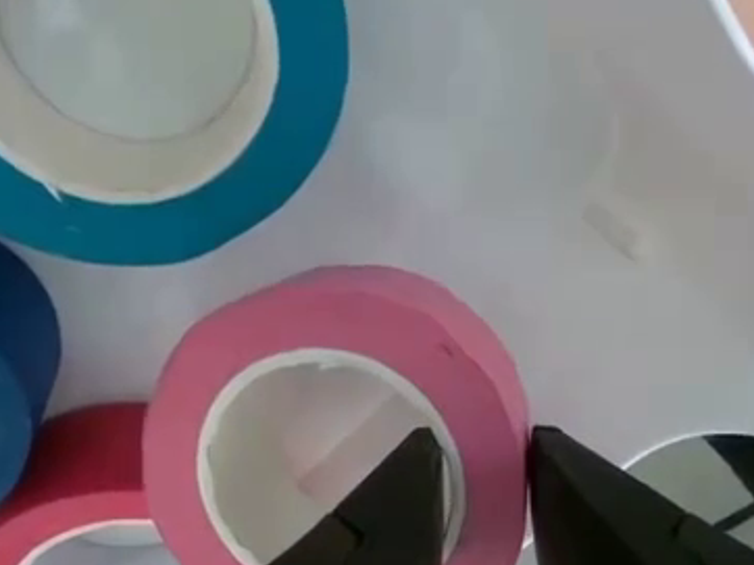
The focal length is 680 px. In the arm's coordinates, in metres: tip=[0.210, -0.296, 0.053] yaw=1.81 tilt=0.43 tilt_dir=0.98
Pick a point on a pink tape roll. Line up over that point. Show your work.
Pink tape roll: at (342, 440)
Where the gripper would land: (482, 450)
Error right in the image ≈ -0.019 m
Error up in the image ≈ -0.015 m
Image right, in the arm's axes = (cos(yaw), sin(yaw)) = (cos(1.81), sin(1.81)) = (-0.237, 0.972)
Image up, in the arm's axes = (-sin(yaw), cos(yaw)) = (-0.972, -0.237)
Move = error right × image right + error up × image up = -0.019 × (-0.237, 0.972) + (-0.015) × (-0.972, -0.237) = (0.019, -0.015) m
New position = tip + move = (0.210, -0.296) + (0.019, -0.015) = (0.229, -0.311) m
Distance to move = √(0.019² + (-0.015)²) = 0.024 m
Lined up before moving (within 0.02 m)? 0.024 ≥ 0.02, so no
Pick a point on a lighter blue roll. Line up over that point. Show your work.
Lighter blue roll: at (82, 94)
Where the gripper would land: (482, 450)
Error right in the image ≈ -0.052 m
Error up in the image ≈ 0.046 m
Image right, in the arm's axes = (cos(yaw), sin(yaw)) = (cos(1.81), sin(1.81)) = (-0.237, 0.972)
Image up, in the arm's axes = (-sin(yaw), cos(yaw)) = (-0.972, -0.237)
Move = error right × image right + error up × image up = -0.052 × (-0.237, 0.972) + 0.046 × (-0.972, -0.237) = (-0.032, -0.061) m
New position = tip + move = (0.210, -0.296) + (-0.032, -0.061) = (0.178, -0.357) m
Distance to move = √((-0.032)² + (-0.061)²) = 0.069 m
Lined up before moving (within 0.02 m)? 0.069 ≥ 0.02, so no
